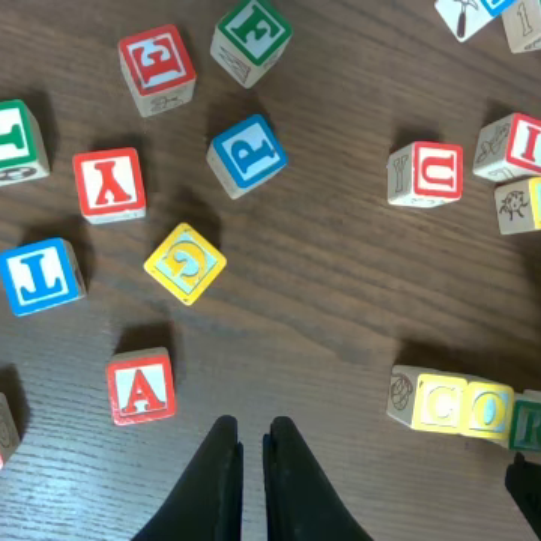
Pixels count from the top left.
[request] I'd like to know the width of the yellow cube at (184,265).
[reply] Roughly 3.0 cm.
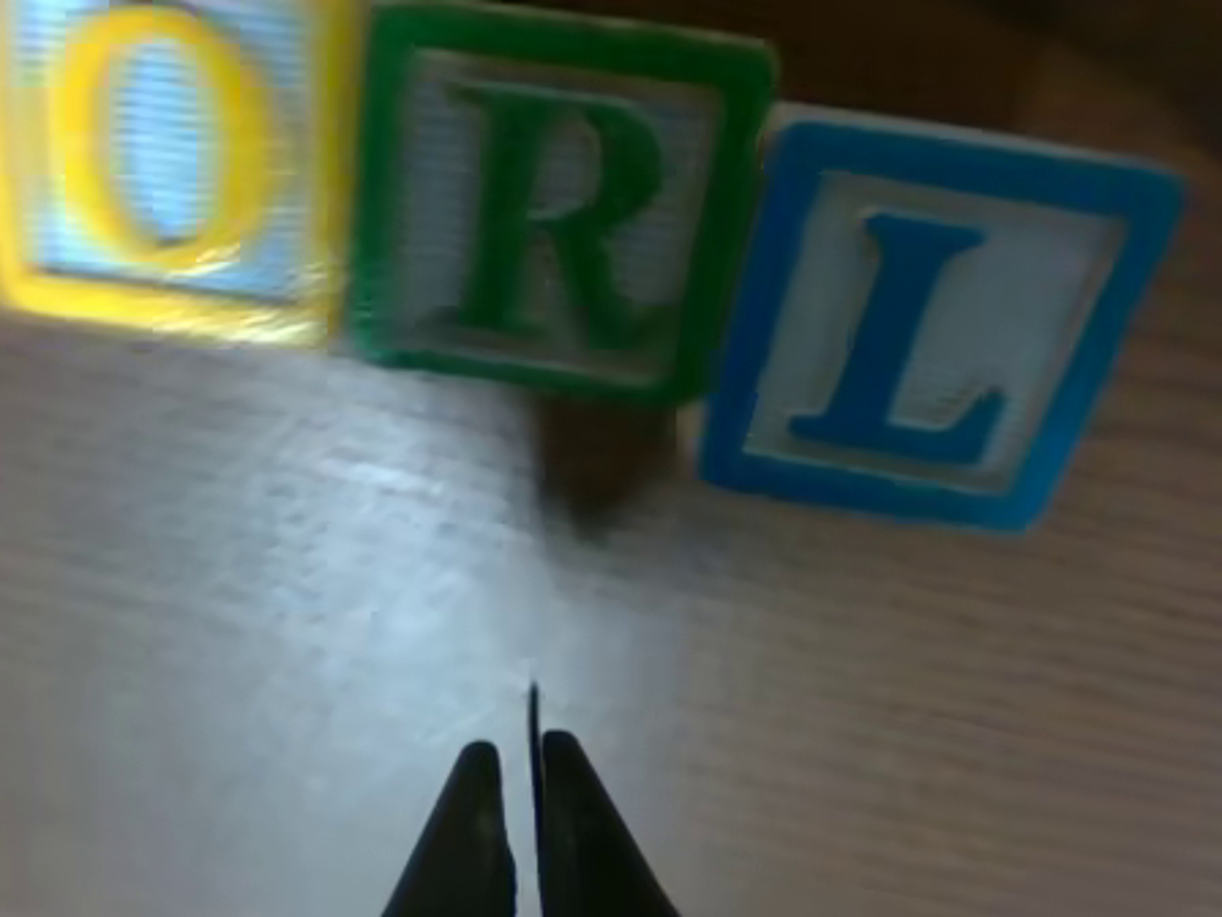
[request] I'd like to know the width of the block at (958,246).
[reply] Roughly 3.0 cm.
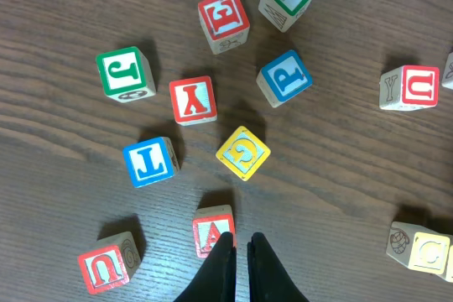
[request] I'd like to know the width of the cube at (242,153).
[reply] Roughly 3.1 cm.
